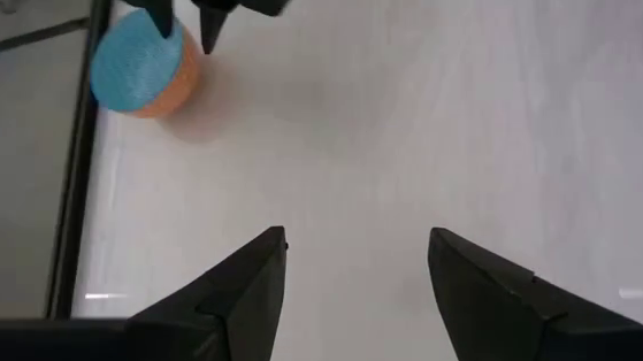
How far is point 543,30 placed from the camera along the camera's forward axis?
321 millimetres

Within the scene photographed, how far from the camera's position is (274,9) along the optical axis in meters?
0.262

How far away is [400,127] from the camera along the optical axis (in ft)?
1.135

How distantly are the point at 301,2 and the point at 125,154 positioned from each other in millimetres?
279

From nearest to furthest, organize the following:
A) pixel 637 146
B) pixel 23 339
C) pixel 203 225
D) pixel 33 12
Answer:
pixel 23 339 < pixel 637 146 < pixel 203 225 < pixel 33 12

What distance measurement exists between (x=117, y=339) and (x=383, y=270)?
301 millimetres

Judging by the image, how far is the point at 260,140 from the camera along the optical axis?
39.7 cm

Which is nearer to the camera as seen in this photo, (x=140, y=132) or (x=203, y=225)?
(x=203, y=225)

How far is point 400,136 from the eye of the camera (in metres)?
0.344

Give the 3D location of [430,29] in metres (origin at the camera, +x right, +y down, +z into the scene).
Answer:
(0.107, -0.147, 0.359)

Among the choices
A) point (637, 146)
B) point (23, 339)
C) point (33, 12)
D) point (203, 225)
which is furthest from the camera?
point (33, 12)

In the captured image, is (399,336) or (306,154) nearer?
(399,336)

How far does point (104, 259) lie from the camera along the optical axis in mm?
433

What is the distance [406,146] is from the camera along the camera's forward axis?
33.9cm

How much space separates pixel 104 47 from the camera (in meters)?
0.412

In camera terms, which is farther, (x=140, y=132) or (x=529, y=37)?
(x=140, y=132)

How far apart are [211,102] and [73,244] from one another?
23.5 cm

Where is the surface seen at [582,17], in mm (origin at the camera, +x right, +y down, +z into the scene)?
(225, -140, 312)

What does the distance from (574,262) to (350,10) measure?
1.039 feet

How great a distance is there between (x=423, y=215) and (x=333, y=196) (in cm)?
8.6

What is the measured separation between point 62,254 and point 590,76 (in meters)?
0.570

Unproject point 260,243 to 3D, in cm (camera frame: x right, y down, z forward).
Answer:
(-1.5, 1.6, 9.4)

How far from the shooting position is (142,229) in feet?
1.393
